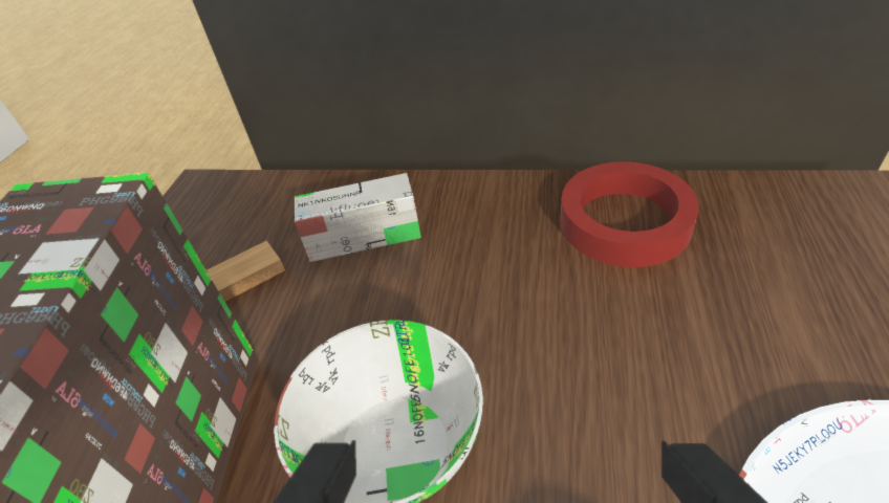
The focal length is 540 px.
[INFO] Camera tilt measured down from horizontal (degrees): 44
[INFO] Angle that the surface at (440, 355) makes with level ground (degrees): 70
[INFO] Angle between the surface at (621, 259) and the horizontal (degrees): 90
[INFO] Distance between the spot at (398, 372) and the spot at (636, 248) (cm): 19.7
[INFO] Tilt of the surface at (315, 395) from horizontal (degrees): 67
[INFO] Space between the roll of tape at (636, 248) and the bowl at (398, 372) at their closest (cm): 15.6
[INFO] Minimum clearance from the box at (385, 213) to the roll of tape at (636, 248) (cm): 11.9
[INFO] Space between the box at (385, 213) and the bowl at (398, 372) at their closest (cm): 12.6
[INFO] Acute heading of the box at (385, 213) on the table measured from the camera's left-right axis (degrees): 12
